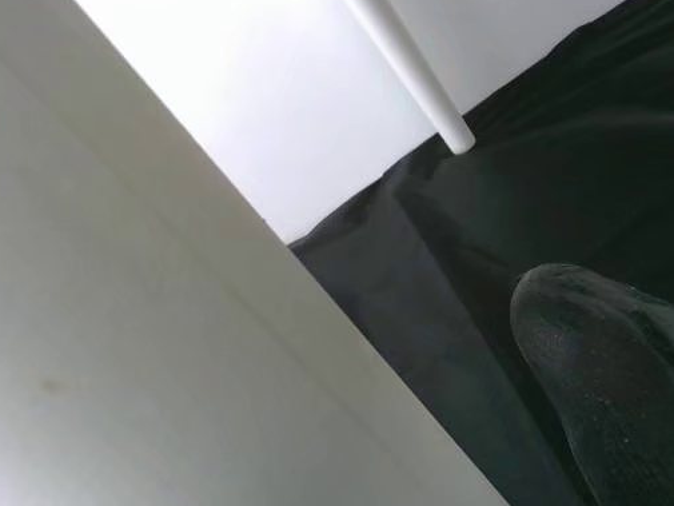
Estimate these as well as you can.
Operator: How far into the scene is point (136, 195), counting from the camera, in inches?
Robot: 2.3
Operator: Estimate how far from the lens point (618, 339) is. Use inches.
Robot: 2.8
Operator: What depth would a depth sensor at the camera report for point (115, 323), in inches?
Robot: 2.2
Operator: What's the as-the-crow-flies distance from point (591, 471) to point (183, 486), in inches?
Robot: 2.2
Operator: Report the depth value at point (646, 494). Use inches.
Robot: 2.7
